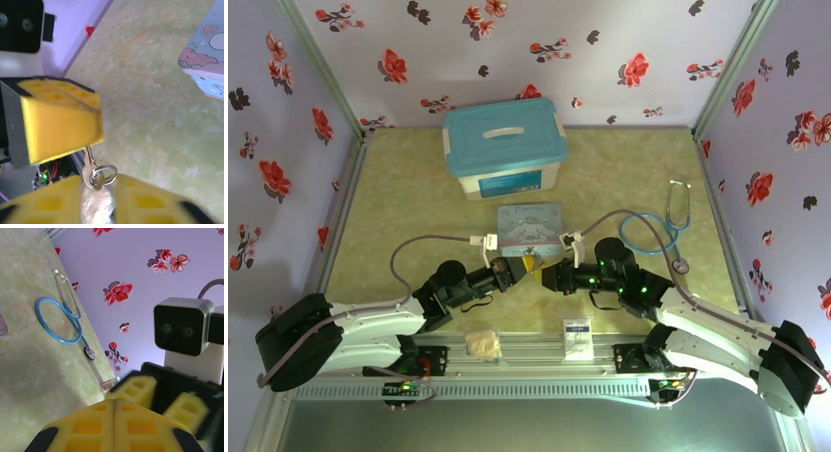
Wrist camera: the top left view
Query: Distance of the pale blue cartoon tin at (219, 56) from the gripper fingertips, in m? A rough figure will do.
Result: approx 0.18m
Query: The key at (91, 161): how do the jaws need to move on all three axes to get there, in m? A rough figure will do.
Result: Estimate: 0.00m to the left, 0.01m up and 0.01m forward.
